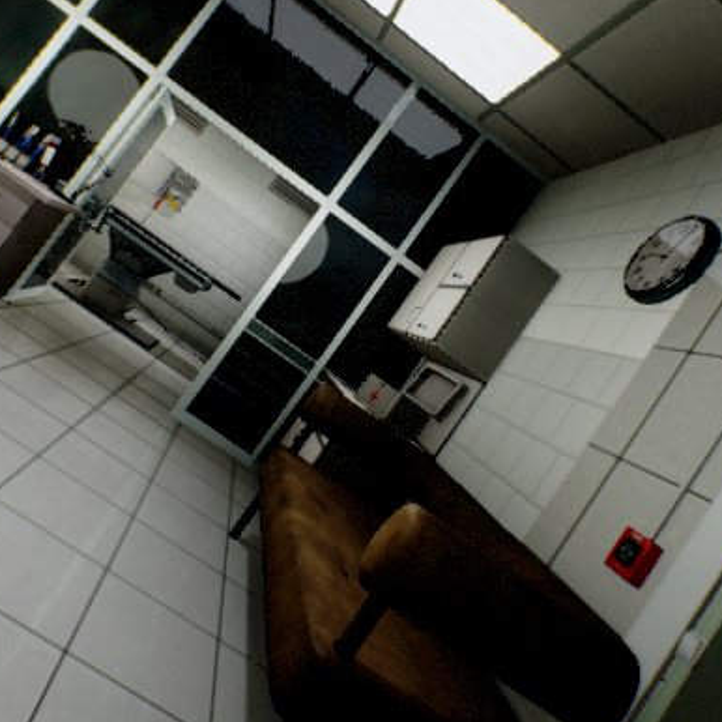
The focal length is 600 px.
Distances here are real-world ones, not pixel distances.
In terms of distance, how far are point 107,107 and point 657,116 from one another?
12.2 ft

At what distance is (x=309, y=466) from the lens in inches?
130

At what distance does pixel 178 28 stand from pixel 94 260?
167 inches

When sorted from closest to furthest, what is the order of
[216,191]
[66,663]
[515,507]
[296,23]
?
[66,663] → [515,507] → [296,23] → [216,191]

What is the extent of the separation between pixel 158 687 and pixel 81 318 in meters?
4.14

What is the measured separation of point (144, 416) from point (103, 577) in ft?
6.63

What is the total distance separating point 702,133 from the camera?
10.6ft

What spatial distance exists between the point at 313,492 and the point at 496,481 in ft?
2.87

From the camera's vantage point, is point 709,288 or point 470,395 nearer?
point 709,288

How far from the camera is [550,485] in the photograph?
2.61 meters

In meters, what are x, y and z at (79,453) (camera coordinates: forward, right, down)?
(2.94, -1.39, 0.44)

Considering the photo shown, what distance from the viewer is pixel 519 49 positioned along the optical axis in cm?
353

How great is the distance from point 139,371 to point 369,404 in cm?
235

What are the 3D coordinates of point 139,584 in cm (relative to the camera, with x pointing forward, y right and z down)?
(234, -84, 83)

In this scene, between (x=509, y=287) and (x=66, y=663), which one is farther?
(x=509, y=287)

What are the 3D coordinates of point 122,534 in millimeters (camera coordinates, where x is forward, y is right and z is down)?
(2567, -1007, 711)

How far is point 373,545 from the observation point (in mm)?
1582

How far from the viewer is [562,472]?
102 inches

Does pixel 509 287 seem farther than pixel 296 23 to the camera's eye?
No

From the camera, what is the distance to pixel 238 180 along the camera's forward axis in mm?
7854

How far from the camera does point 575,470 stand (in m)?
2.54

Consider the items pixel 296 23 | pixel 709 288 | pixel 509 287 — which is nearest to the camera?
pixel 709 288

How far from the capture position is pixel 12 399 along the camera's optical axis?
2948 millimetres
